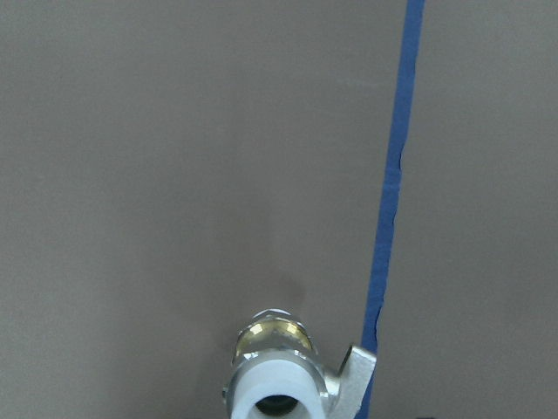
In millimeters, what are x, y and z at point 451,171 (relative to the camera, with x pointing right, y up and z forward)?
(101, 23, 237)

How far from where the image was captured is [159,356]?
0.236 meters

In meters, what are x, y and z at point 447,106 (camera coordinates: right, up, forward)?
(0.099, 0.061, 0.236)

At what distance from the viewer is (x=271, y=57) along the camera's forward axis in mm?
233

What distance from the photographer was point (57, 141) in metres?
0.232

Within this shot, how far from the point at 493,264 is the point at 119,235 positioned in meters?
0.220

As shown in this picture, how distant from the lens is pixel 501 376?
24.1cm

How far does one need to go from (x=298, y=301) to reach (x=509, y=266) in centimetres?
12.7

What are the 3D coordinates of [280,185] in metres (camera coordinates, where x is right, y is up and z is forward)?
(0.001, 0.015, 0.235)

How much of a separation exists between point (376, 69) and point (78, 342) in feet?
0.771

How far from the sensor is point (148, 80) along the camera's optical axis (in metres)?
0.232

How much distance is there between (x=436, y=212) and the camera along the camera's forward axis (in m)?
0.238

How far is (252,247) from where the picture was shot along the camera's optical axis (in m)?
0.236

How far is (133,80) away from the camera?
0.760ft

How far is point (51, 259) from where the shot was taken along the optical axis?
0.234 metres

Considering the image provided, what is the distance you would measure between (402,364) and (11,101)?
0.274 m

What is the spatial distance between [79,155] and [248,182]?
0.098 metres
